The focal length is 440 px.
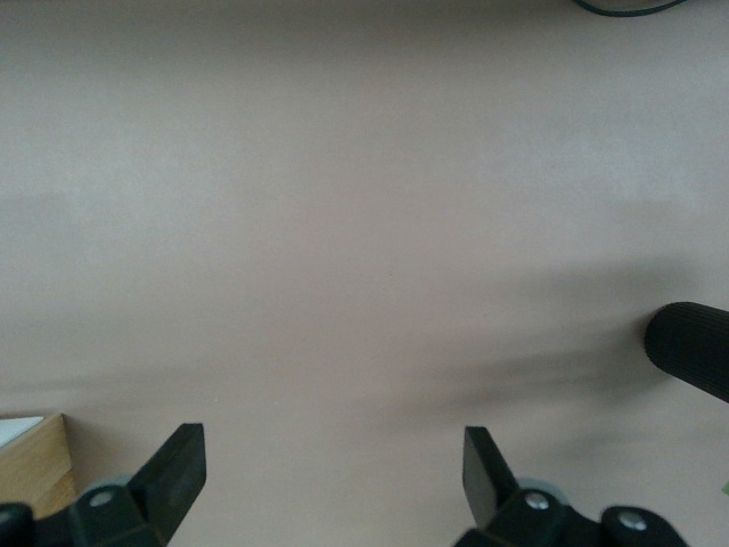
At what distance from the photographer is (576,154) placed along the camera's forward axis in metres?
0.533

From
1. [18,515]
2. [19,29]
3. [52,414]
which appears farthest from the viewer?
[52,414]

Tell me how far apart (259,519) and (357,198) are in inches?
17.31

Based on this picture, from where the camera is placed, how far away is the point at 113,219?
522 millimetres

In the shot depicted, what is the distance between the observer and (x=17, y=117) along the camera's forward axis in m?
0.503

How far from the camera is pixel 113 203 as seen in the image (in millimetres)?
519

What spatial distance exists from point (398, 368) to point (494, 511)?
44.9 cm

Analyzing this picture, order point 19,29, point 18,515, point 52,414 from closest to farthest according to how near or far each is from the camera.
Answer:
point 18,515 < point 19,29 < point 52,414

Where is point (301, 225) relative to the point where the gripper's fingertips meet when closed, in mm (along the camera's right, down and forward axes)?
(-69, -120, 368)

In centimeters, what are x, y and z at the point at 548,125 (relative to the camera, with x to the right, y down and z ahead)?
(21.8, -18.0, 52.7)

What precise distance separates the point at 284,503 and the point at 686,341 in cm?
53.5

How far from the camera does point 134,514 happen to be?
108 mm

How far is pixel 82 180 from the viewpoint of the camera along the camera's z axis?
515 mm

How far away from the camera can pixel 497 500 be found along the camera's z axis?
0.114 m

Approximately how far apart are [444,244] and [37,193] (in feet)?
1.604

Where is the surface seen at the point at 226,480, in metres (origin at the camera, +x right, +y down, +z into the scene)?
(-0.185, 0.268, 0.573)

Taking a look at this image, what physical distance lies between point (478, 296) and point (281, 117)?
1.055ft

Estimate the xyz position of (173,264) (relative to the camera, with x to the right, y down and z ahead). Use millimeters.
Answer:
(-235, -13, 532)

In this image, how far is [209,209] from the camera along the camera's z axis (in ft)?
1.721

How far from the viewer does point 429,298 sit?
550 millimetres

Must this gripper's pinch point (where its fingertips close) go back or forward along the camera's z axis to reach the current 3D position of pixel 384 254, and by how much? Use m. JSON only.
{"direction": "forward", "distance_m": 0.376}

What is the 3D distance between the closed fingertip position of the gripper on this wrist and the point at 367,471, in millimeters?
459

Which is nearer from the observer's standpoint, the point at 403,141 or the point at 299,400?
the point at 403,141

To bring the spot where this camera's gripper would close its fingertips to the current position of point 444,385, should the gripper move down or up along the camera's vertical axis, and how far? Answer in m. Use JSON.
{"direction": "down", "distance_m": 0.082}

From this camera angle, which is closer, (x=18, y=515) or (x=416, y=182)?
(x=18, y=515)

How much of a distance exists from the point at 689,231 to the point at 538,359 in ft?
0.817
